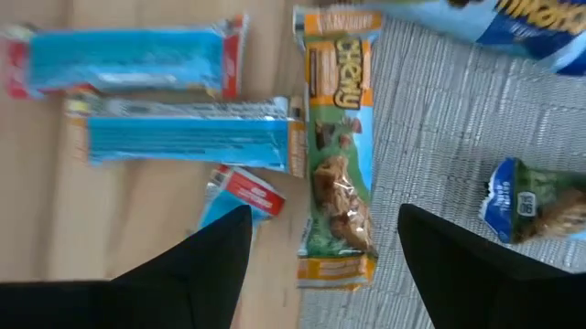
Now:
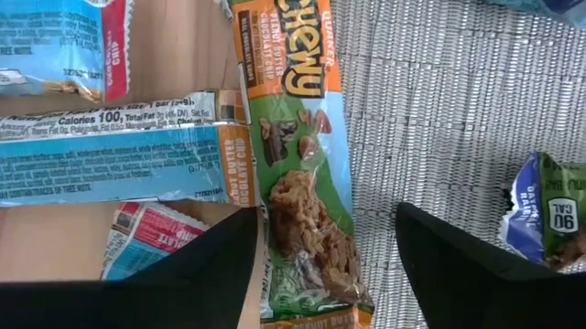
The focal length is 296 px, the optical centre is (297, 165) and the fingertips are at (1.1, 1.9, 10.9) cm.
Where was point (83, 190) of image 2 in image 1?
[200, 153]
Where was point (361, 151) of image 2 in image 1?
[385, 145]
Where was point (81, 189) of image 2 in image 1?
[198, 152]
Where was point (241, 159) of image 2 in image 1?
[301, 144]
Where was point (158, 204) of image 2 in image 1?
[242, 169]
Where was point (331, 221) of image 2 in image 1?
[355, 193]
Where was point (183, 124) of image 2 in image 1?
[267, 118]
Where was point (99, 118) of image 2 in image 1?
[215, 108]
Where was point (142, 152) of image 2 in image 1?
[240, 133]
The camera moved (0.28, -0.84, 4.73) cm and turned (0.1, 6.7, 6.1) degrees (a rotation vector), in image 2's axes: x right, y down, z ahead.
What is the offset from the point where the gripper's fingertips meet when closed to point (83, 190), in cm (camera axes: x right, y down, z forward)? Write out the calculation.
Same point in image 1: (200, 153)
Lens distortion: small
With the camera's turn undone = (200, 153) rotated by (-0.1, -6.7, -6.1) degrees = (159, 166)
Shift in x = 159 - 83 = 76 px
Pixels from centre = 159 - 297 = -138 px
Depth = (focal length * move right - pixels from centre * move ahead) / shift = (296 * 0.28 - (-138) * 4.73) / 76 = (82.88 - (-652.74)) / 76 = 735.62 / 76 = 9.7 cm
Right of the camera = (x - centre x) * depth / focal length = (83 - 297) * 9.7 / 296 = -7.0 cm
Down from the camera = (y - centre y) * depth / focal length = (190 - 165) * 9.7 / 296 = 0.8 cm
From the fingertips = (right, down, depth) - fingertips = (-7.0, 0.8, 9.7) - (1.1, 1.9, 10.9) = (-8.1, -1.1, -1.2) cm
Is that point where the fingertips would close? no
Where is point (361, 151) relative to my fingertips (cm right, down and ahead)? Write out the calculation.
Same point in image 1: (385, 145)
Lens distortion: small
With the camera's turn undone = (385, 145) rotated by (-0.1, -6.7, -6.1) degrees = (346, 139)
Shift in x = 346 - 361 = -15 px
Pixels from centre = 346 - 297 = 49 px
Depth = (focal length * move right - pixels from centre * move ahead) / shift = (296 * 0.28 - 49 * 4.73) / (-15) = (82.88 - 231.77) / (-15) = -148.89 / (-15) = 9.9 cm
Right of the camera = (x - centre x) * depth / focal length = (361 - 297) * 9.9 / 296 = 2.1 cm
Down from the camera = (y - centre y) * depth / focal length = (151 - 165) * 9.9 / 296 = -0.5 cm
From the fingertips = (right, down, depth) - fingertips = (2.1, -0.5, 9.9) - (1.1, 1.9, 10.9) = (1.0, -2.4, -1.0) cm
Is that point where the fingertips would close? no
